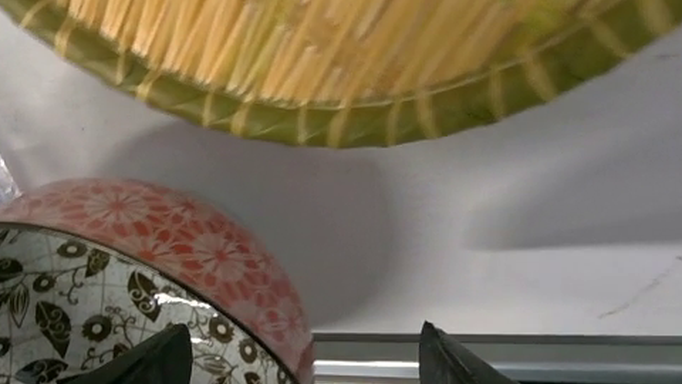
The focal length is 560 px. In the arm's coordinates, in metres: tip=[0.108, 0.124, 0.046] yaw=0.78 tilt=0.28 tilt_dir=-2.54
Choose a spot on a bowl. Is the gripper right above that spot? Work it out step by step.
Bowl: pixel (44, 288)
Going straight down, the gripper lands at: (340, 239)
Error right in the image ≈ -0.093 m
Error up in the image ≈ -0.017 m
Image right, in the arm's axes = (cos(yaw), sin(yaw)) = (cos(0.78), sin(0.78)) = (0.711, 0.703)
Image up, in the arm's axes = (-sin(yaw), cos(yaw)) = (-0.703, 0.711)
Move = error right × image right + error up × image up = -0.093 × (0.711, 0.703) + (-0.017) × (-0.703, 0.711) = (-0.054, -0.077) m
New position = tip + move = (0.108, 0.124) + (-0.054, -0.077) = (0.054, 0.047) m
Length of the move = √((-0.054)² + (-0.077)²) = 0.094 m
Lined up (within 0.02 m)? 0.094 ≥ 0.02, so no
